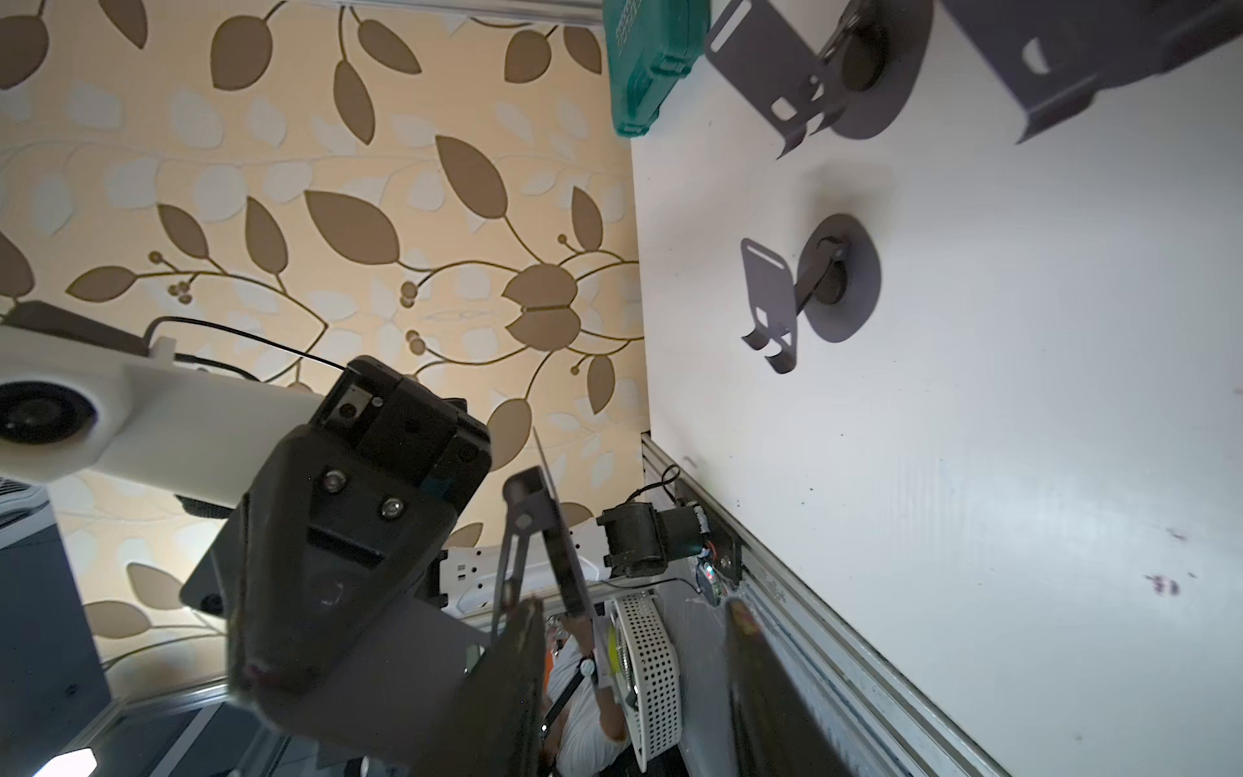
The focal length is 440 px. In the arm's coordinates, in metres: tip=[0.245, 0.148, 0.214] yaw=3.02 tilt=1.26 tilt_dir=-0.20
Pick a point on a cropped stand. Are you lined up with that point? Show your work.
Cropped stand: at (1111, 41)
Where the gripper would land if lowered vertically: (1207, 458)
Error right in the picture ≈ -0.053 m
Error up in the picture ≈ 0.126 m
Picture right, in the arm's axes = (cos(yaw), sin(yaw)) = (cos(3.02), sin(3.02)) = (-0.993, 0.121)
Picture up, in the arm's axes = (-sin(yaw), cos(yaw)) = (-0.121, -0.993)
Move = error right · picture right + error up · picture up = -0.053 · (-0.993, 0.121) + 0.126 · (-0.121, -0.993) = (0.037, -0.132) m
Target = tip + move = (0.245, 0.148) + (0.037, -0.132) = (0.282, 0.016) m
Length of the move = √(0.037² + (-0.132)²) = 0.137 m
Lined up (within 0.02 m)? 0.137 ≥ 0.02, so no
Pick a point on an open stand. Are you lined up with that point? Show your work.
Open stand: at (769, 294)
Where the gripper would land if lowered vertically: (1207, 458)
Error right in the picture ≈ -0.198 m
Error up in the picture ≈ 0.018 m
Picture right, in the arm's axes = (cos(yaw), sin(yaw)) = (cos(3.02), sin(3.02)) = (-0.993, 0.121)
Picture up, in the arm's axes = (-sin(yaw), cos(yaw)) = (-0.121, -0.993)
Move = error right · picture right + error up · picture up = -0.198 · (-0.993, 0.121) + 0.018 · (-0.121, -0.993) = (0.194, -0.042) m
Target = tip + move = (0.245, 0.148) + (0.194, -0.042) = (0.439, 0.106) m
Length of the move = √(0.194² + (-0.042)²) = 0.198 m
Lined up (within 0.02 m)? 0.198 ≥ 0.02, so no
